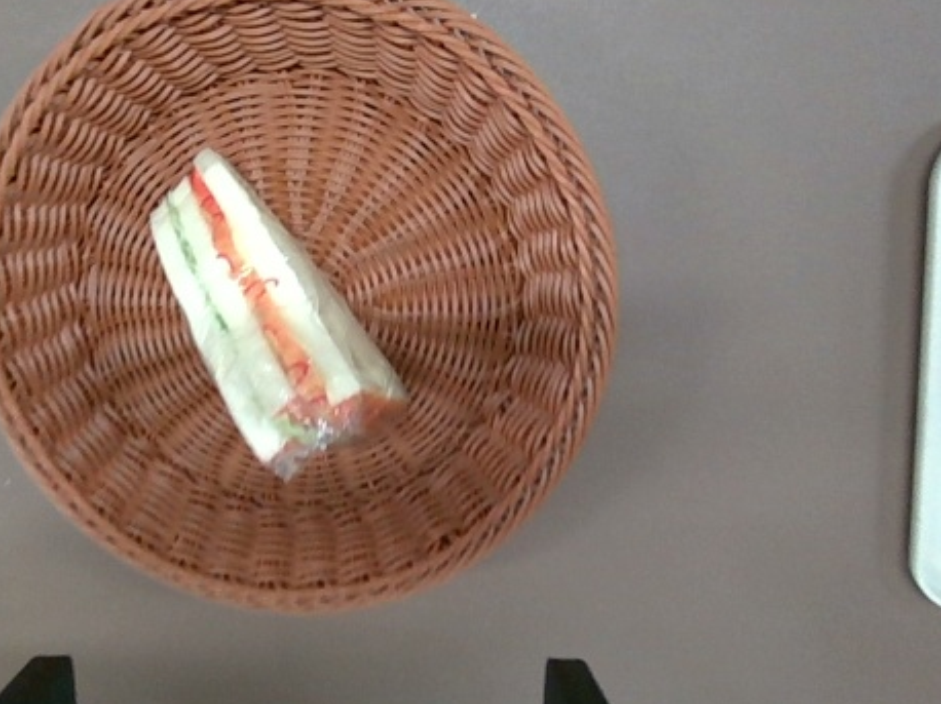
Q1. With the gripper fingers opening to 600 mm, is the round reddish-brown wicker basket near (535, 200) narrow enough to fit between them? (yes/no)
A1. Yes

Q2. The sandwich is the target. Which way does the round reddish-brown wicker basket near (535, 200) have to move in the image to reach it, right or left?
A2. left

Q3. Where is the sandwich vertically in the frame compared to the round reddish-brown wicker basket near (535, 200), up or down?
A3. down

